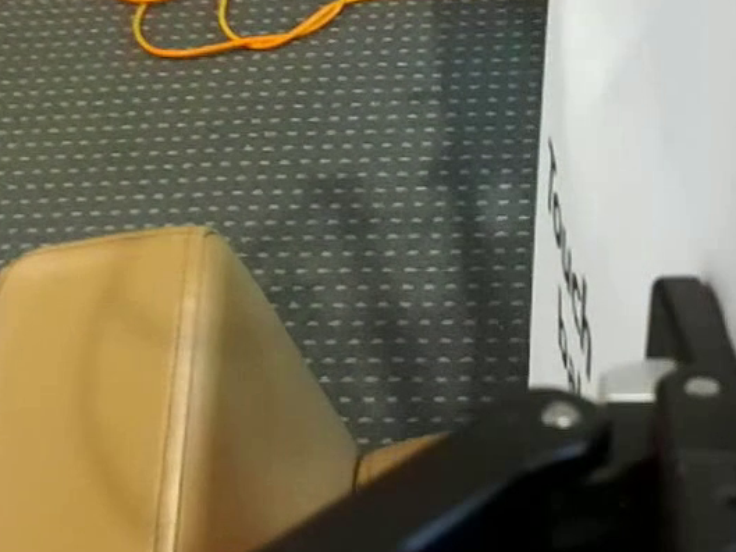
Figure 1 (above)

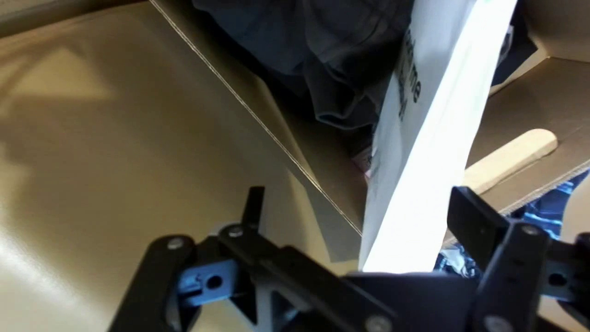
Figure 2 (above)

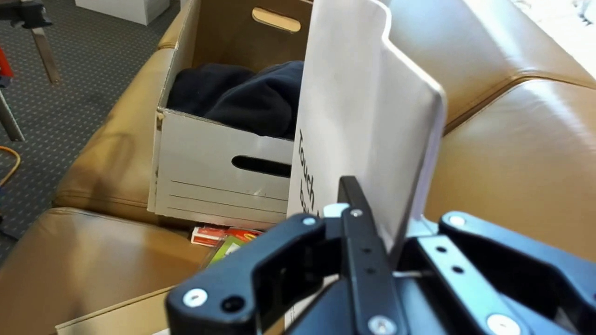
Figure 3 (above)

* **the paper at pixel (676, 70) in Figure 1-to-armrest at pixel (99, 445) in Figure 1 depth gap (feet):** 0.8
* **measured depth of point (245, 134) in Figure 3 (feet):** 1.4
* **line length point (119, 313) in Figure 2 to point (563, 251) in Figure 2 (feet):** 0.4
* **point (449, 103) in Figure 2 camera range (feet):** 0.6
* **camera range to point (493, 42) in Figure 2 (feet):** 0.5
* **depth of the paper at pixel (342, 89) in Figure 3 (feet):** 0.5
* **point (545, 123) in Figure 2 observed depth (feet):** 1.2
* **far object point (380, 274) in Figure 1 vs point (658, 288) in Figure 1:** point (380, 274) in Figure 1
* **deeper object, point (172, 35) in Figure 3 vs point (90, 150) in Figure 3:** point (172, 35) in Figure 3
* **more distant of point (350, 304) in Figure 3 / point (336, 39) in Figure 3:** point (336, 39) in Figure 3
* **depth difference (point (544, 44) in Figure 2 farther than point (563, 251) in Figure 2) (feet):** 1.2
